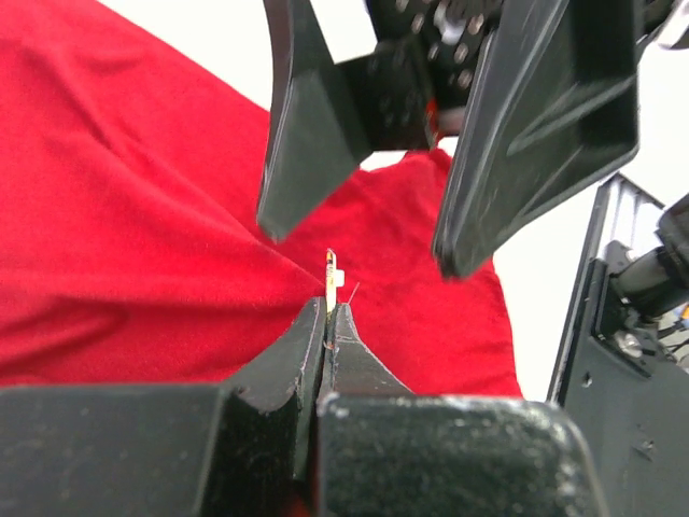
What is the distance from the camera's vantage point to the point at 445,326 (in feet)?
1.148

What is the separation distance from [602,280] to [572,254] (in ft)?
0.142

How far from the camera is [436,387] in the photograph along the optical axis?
12.27 inches

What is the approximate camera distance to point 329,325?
4.66 inches

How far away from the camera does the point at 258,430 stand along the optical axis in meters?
0.044

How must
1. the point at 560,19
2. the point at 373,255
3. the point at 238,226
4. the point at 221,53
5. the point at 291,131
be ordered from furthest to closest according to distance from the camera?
the point at 221,53, the point at 373,255, the point at 238,226, the point at 291,131, the point at 560,19

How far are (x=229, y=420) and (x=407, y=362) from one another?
0.290 m

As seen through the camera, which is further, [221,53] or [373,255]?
[221,53]

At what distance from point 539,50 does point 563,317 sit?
0.370 metres

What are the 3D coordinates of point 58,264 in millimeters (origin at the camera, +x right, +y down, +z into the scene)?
(-178, 1, 263)

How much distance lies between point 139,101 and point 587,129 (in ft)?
1.216

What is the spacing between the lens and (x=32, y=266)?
0.842 feet

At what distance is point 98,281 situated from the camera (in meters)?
0.266

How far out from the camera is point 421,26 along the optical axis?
0.579ft

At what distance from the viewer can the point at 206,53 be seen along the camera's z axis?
0.467 metres

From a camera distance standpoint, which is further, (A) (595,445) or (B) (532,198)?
(A) (595,445)

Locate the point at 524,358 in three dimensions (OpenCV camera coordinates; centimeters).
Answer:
(15.8, 8.2, 36.6)

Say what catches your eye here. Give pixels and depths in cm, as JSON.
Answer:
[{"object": "brooch", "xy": [332, 270], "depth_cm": 15.6}]
